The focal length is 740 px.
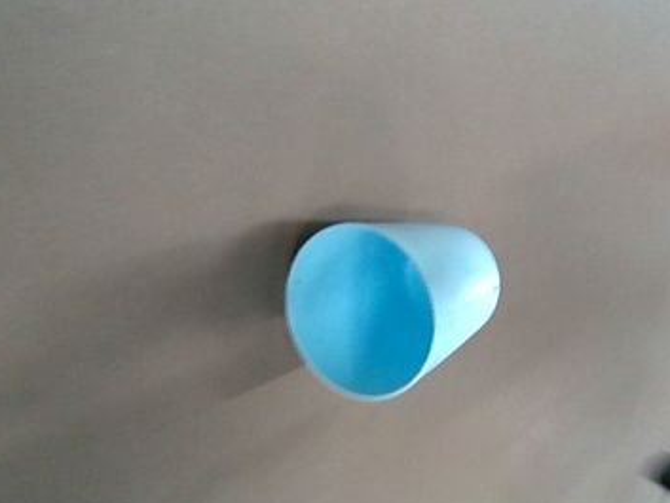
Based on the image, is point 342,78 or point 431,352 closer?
point 431,352

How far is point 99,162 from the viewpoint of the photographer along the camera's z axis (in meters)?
0.248

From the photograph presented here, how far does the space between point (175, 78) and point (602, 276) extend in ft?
1.361

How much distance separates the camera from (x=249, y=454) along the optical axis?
1.100 ft

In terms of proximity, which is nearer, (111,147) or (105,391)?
(111,147)

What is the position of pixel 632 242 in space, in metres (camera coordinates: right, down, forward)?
(0.244, -0.008, 0.592)

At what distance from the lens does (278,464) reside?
1.155 ft

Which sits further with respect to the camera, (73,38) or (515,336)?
(515,336)

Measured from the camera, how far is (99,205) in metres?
0.252

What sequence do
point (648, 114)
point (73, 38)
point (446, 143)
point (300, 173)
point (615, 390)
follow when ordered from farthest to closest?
1. point (615, 390)
2. point (648, 114)
3. point (446, 143)
4. point (300, 173)
5. point (73, 38)

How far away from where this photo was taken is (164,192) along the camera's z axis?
0.268 meters

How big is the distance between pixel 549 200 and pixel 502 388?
133 mm

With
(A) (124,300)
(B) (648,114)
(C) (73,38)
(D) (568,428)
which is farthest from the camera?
(D) (568,428)

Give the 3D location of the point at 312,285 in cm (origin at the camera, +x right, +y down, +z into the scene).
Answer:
(-0.9, 1.5, 31.0)

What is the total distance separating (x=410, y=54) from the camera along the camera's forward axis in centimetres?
34.0

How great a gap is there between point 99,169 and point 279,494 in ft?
0.625

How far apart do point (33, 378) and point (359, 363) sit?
124 millimetres

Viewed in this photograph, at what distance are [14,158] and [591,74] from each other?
357 mm

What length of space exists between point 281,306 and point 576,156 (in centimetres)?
25.4

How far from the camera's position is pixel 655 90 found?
0.538 meters

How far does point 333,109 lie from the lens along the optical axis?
0.315m

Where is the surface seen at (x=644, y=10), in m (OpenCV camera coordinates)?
(0.203, -0.157, 0.490)

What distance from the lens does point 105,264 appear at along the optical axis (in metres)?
0.259
